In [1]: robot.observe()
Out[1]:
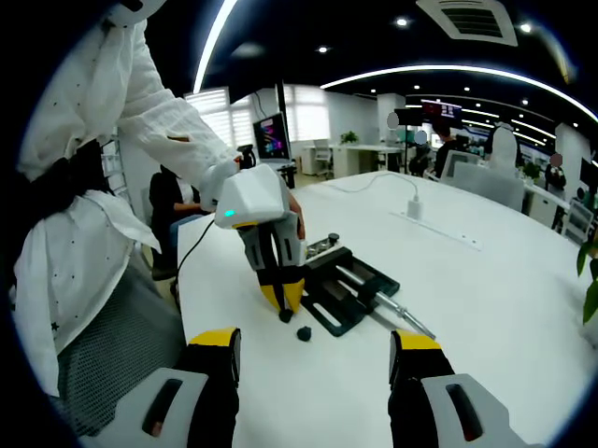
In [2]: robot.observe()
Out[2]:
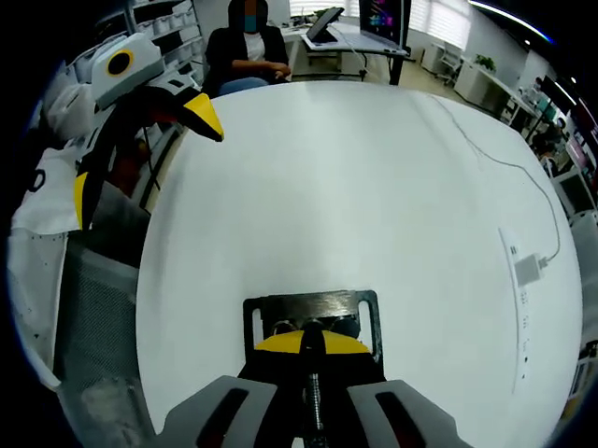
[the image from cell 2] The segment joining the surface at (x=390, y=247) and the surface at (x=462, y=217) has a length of 5 inches.
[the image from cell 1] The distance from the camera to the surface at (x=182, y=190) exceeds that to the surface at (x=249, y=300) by 32 inches.
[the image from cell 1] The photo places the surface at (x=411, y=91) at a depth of 153 inches.
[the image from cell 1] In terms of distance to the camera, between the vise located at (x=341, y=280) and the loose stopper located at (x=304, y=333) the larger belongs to the vise.
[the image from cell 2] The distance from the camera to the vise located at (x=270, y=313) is 6 inches.
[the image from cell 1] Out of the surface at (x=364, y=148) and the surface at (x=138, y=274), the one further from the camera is the surface at (x=364, y=148).
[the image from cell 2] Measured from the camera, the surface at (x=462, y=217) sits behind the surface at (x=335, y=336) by 5 inches.
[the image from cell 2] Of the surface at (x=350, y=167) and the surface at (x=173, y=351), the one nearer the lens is the surface at (x=173, y=351).
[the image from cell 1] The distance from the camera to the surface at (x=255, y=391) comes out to 6 inches.
